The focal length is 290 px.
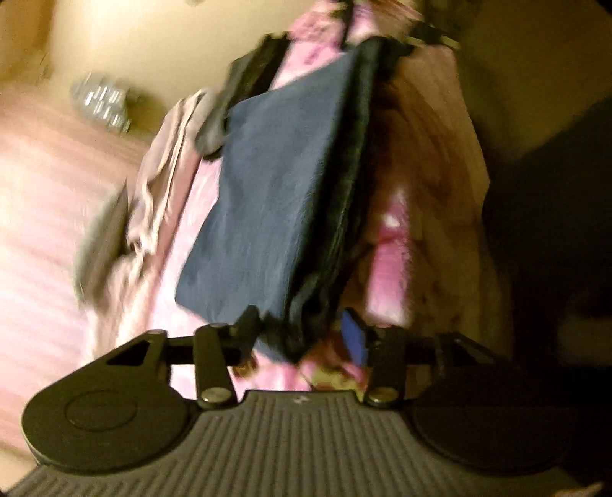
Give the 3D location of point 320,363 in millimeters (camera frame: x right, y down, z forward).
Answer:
(10, 81, 177)

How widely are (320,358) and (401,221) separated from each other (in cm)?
10.5

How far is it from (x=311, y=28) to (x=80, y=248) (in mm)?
886

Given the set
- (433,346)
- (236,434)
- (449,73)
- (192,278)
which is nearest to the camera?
(236,434)

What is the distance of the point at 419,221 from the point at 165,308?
0.583 meters

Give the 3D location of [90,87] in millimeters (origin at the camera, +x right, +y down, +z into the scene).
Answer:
(-1365, -982, 1180)

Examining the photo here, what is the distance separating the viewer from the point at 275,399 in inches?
2.39

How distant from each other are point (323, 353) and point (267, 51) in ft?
2.192

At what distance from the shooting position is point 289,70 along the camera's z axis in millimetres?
504

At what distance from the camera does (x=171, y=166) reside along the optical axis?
845mm

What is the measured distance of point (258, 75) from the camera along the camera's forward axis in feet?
1.829

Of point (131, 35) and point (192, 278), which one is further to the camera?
point (131, 35)

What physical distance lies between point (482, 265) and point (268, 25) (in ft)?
5.185

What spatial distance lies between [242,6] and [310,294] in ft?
5.212

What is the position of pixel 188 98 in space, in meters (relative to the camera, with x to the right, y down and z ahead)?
(-0.485, -0.595, 0.987)

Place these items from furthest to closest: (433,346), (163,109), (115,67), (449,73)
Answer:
(163,109)
(115,67)
(449,73)
(433,346)

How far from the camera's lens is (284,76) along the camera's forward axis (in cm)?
51.5

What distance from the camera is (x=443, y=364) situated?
0.069 m

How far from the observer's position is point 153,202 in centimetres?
78.5

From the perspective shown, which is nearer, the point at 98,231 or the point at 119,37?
the point at 98,231

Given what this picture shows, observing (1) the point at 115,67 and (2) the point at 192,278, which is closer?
(2) the point at 192,278

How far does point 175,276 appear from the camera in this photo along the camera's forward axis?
0.596 m

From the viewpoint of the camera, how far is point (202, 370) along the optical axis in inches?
2.71
